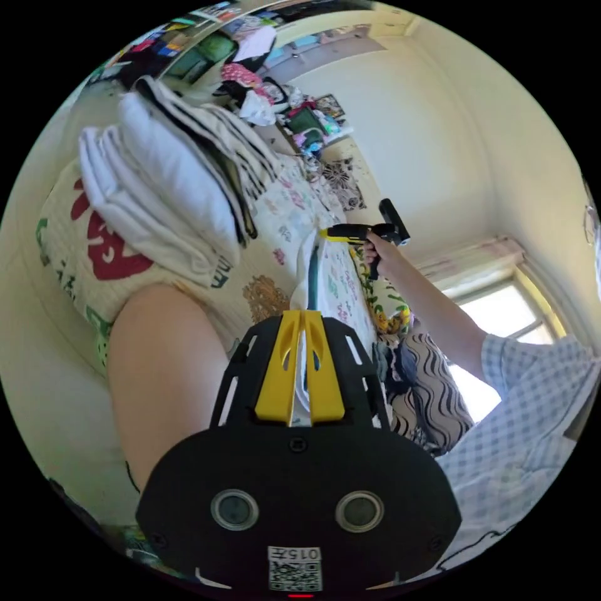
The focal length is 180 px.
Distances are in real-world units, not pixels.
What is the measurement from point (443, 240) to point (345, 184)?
1.722 metres

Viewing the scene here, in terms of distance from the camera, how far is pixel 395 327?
67.36 inches

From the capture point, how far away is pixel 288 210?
71.1cm

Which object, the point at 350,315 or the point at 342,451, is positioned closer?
the point at 342,451

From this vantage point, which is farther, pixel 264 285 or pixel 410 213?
pixel 410 213

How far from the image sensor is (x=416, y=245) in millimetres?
2254

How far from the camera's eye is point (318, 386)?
0.233 ft

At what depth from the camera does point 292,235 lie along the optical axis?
25.72 inches

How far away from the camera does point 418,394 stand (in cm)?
114.5

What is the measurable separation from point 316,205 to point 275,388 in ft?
4.762

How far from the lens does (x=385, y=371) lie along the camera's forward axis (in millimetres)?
1139

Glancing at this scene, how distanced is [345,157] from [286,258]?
196.1 cm

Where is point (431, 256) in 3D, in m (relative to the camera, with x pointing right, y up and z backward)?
(2.056, 0.792, -2.283)

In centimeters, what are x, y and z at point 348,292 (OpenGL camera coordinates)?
(29.7, 9.1, -110.2)

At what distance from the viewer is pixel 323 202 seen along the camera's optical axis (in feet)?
4.974

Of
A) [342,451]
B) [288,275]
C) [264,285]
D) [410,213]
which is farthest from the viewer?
[410,213]

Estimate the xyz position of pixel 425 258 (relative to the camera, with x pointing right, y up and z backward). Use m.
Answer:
(1.957, 0.752, -2.333)

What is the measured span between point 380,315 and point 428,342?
0.560 m

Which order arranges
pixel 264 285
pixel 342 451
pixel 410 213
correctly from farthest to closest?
1. pixel 410 213
2. pixel 264 285
3. pixel 342 451

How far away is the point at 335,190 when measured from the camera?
1753mm

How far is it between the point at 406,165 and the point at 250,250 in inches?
94.28

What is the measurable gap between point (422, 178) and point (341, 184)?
112.0 cm

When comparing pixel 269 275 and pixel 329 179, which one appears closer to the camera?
pixel 269 275
